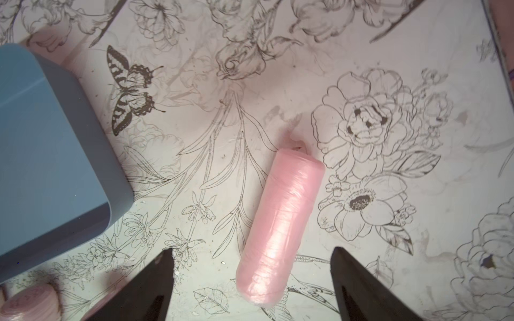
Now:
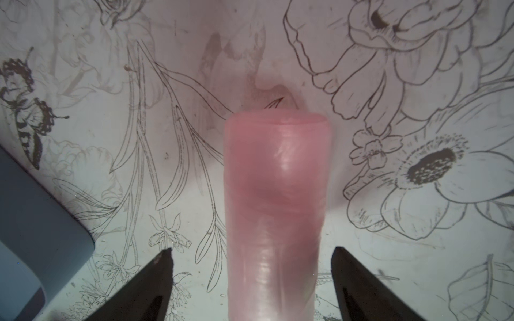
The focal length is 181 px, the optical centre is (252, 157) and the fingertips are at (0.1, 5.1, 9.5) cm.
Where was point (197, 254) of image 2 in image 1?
[216, 227]
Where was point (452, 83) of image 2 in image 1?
[373, 166]
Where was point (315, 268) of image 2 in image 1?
[297, 249]
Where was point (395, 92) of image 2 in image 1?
[351, 162]
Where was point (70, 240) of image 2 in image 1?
[115, 197]
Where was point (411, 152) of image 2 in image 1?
[353, 192]
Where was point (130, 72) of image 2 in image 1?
[222, 104]
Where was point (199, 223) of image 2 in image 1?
[227, 205]
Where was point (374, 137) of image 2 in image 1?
[338, 180]
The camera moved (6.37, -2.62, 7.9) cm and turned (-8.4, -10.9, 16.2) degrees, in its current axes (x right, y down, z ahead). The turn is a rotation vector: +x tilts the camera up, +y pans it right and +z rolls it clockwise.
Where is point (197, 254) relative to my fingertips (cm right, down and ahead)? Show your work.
Same point in image 1: (216, 227)
Lens distortion: small
Corrected for the turn = (216, 227) rotated by (8.4, 10.9, -16.2) degrees = (267, 200)
Disparity in x = 267 - 197 = 70 px
Pixels from centre = 267 - 252 = 15 px
Depth = (focal length * move right - pixels from centre * move ahead) / disparity = (181 * 6.37 - 15 * 7.9) / 70 = (1152.97 - 118.5) / 70 = 1034.47 / 70 = 14.8 cm
Right of the camera: about -4.5 cm
Down from the camera: about 7.5 cm
Offset = (right, down, depth) - fingertips = (-4.5, 7.5, 14.8) - (0.1, 5.1, 9.5) = (-4.6, 2.4, 5.3) cm
Would closing now pinch that exact spot? no
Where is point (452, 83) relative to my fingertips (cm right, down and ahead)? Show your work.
Same point in image 1: (373, 166)
Lens distortion: small
Corrected for the turn = (373, 166) rotated by (8.4, 10.9, -16.2) degrees = (427, 93)
Disparity in x = 427 - 452 = -25 px
Pixels from centre = 427 - 252 = 175 px
Depth = (focal length * move right - pixels from centre * move ahead) / disparity = (181 * 6.37 - 175 * 7.9) / (-25) = (1152.97 - 1382.5) / (-25) = -229.53 / (-25) = 9.2 cm
Right of the camera: about 10.2 cm
Down from the camera: about -3.5 cm
Offset = (right, down, depth) - fingertips = (10.2, -3.5, 9.2) - (0.1, 5.1, 9.5) = (10.1, -8.6, -0.3) cm
Would closing now pinch that exact spot? no
